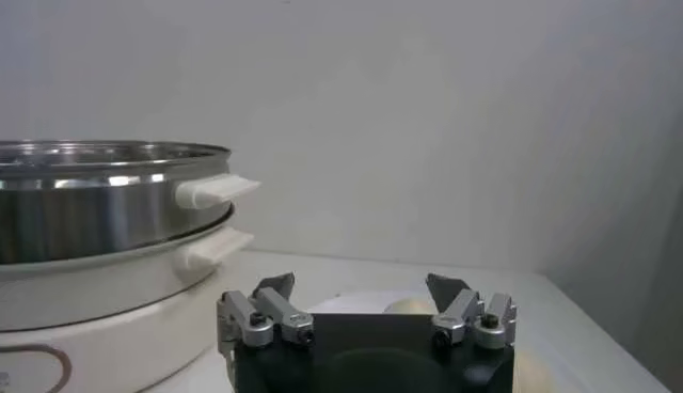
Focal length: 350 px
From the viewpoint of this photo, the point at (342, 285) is 56.9 cm away.
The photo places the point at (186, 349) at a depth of 35.5 cm.
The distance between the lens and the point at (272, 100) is 64.6 cm.
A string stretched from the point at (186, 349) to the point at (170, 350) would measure 2.1 cm.
